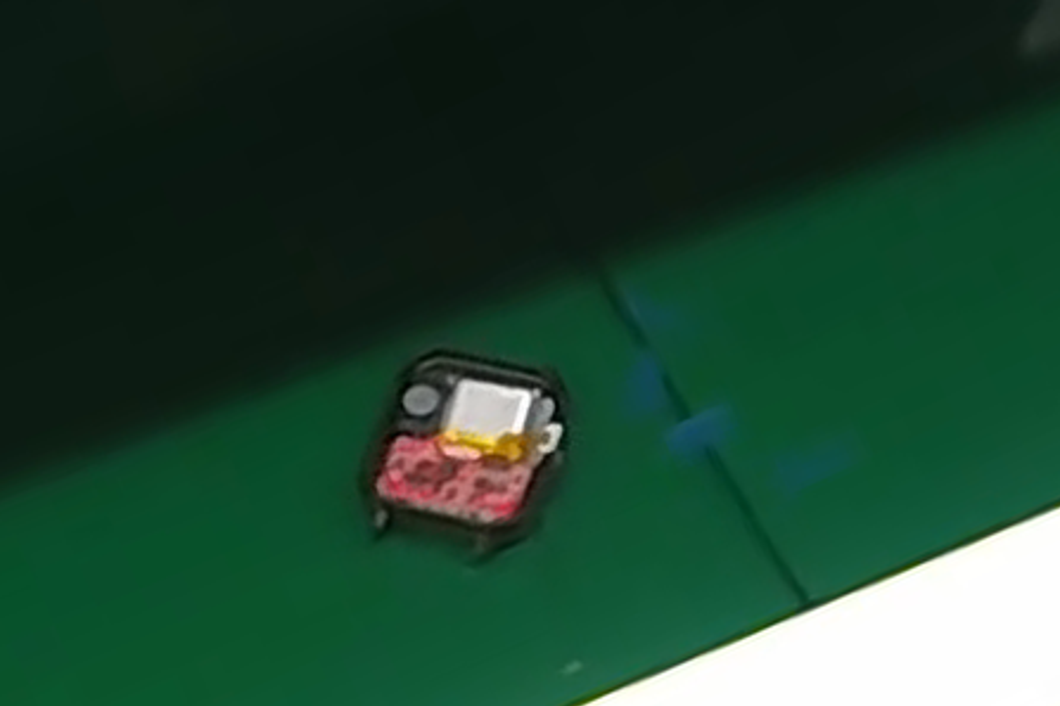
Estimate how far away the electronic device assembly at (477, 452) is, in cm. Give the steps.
Opposite edges: (499, 361), (462, 547)
True size ≈ 4.0 cm
Apparent size = √((499 − 462)² + (547 − 361)²) = 190 px
Focal length ≈ 1710 px
Distance = focal length × true size ÷ apparent size = 1710 × 4.0 ÷ 190 = 36.0 cm
